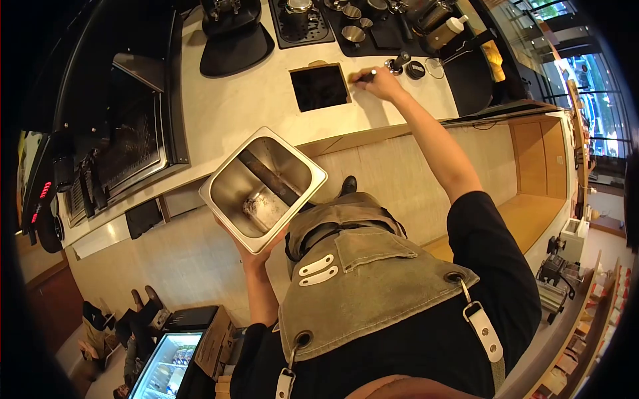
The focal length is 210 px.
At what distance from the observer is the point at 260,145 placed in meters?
0.367

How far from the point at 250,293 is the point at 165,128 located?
1.378ft

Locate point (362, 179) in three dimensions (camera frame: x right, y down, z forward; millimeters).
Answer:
(258, -158, 1490)

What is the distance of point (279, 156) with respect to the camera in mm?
462

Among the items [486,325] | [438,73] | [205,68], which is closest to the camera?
[486,325]

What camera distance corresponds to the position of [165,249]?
1325 mm

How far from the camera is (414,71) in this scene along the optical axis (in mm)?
519

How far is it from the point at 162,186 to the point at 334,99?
2.544 feet

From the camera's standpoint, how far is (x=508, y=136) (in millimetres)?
1788

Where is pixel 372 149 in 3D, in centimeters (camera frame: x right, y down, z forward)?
(33.2, -37.8, 145.4)

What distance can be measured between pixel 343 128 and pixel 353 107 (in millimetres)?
71

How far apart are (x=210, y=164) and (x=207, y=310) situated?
1.529 metres

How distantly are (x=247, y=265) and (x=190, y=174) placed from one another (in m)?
0.322

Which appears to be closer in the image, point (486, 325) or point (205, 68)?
point (486, 325)

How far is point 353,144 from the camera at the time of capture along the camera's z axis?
57.12 inches

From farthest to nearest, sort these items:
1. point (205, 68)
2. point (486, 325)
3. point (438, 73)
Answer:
point (438, 73), point (205, 68), point (486, 325)

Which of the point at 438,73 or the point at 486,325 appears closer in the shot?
the point at 486,325

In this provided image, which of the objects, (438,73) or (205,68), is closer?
(205,68)

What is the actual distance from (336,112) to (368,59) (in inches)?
9.09

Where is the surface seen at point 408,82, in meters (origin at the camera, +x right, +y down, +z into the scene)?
(0.261, -0.387, 0.548)

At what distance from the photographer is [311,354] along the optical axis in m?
0.170

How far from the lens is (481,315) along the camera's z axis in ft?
0.466

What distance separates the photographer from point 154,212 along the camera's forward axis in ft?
1.717
